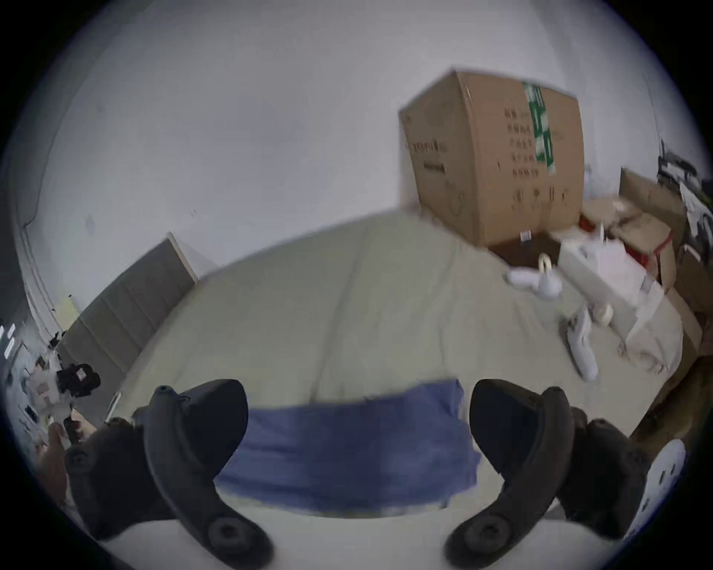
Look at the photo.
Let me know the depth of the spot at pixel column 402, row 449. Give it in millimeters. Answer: 219mm
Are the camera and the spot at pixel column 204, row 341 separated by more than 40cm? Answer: Yes
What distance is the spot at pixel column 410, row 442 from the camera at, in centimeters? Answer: 22.5cm
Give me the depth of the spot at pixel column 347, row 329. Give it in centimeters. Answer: 45.2cm
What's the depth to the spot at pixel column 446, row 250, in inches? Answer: 23.6in
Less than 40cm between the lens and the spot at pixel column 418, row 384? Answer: Yes
